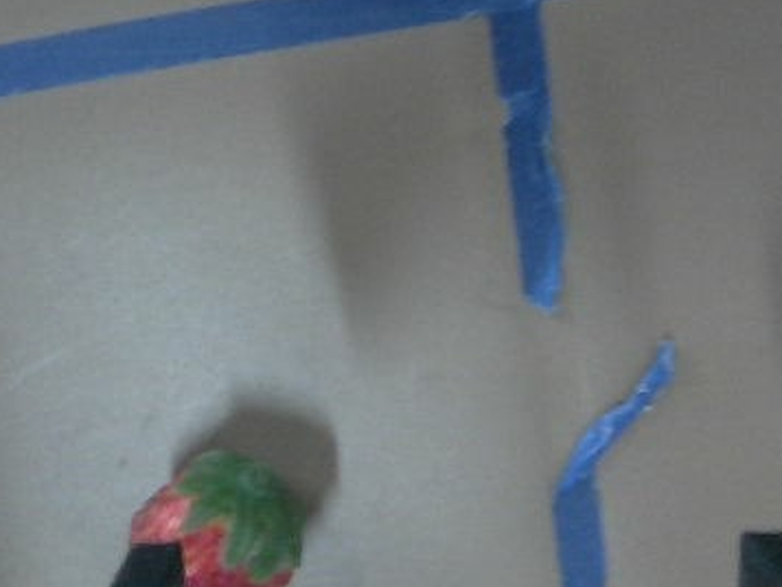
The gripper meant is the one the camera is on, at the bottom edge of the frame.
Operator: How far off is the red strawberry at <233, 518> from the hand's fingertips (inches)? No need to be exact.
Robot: Approx. 2 in.
